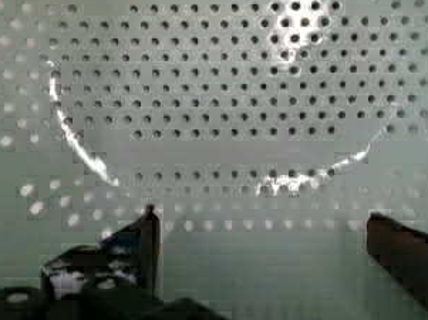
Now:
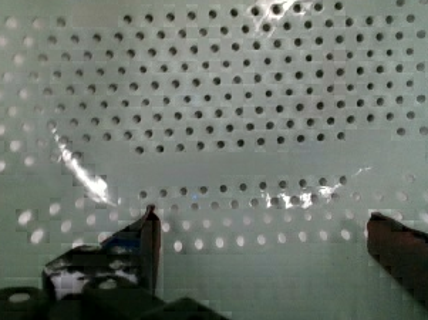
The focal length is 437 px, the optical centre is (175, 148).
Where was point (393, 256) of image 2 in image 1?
on the gripper
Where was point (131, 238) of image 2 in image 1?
on the gripper
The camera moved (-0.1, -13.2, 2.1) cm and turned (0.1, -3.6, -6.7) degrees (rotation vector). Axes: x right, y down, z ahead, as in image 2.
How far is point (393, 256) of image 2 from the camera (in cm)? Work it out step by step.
Match in image 1: it moves with the camera, so can't triangulate
Depth ≈ 15.4 cm
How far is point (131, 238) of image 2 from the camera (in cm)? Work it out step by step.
Match in image 1: it moves with the camera, so can't triangulate
Depth ≈ 13.4 cm
